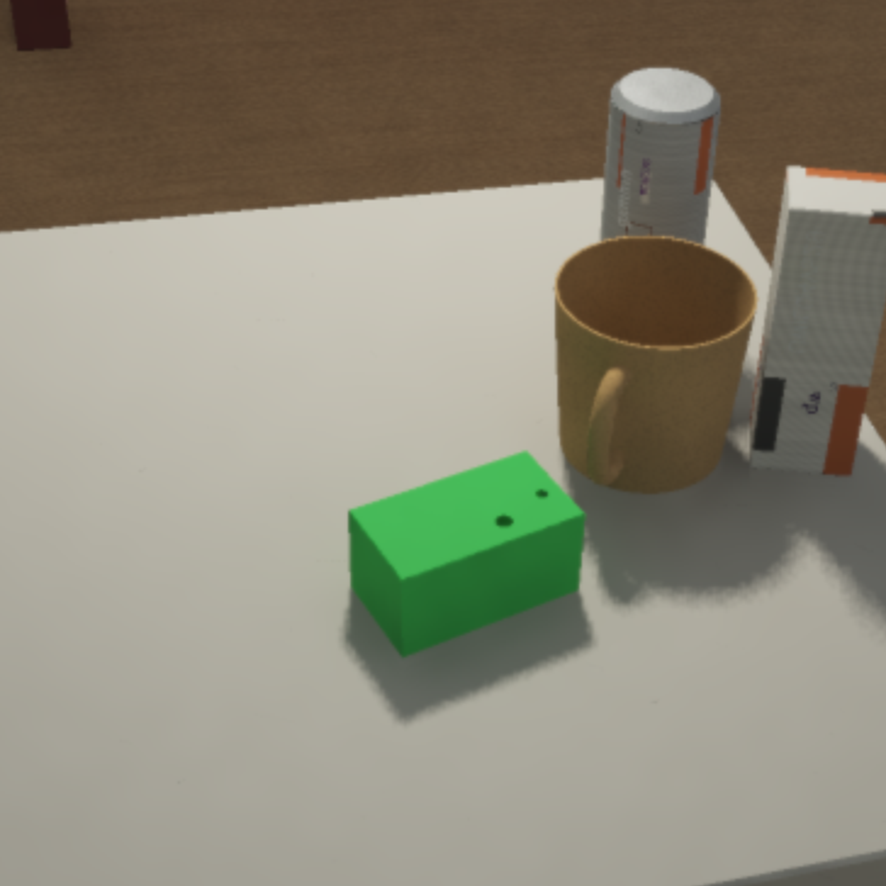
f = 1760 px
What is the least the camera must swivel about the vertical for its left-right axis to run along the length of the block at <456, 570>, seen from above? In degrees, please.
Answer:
28°
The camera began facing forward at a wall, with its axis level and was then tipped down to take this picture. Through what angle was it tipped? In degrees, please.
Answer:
39°
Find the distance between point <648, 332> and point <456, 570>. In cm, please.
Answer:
19.6 cm
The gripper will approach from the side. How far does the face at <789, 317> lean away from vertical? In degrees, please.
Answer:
0°
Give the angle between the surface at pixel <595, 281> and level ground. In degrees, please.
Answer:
86°
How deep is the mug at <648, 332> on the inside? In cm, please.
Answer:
7.9 cm
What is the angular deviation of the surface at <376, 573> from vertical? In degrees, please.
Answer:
0°
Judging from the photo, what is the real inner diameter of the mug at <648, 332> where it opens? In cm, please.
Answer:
8.9 cm
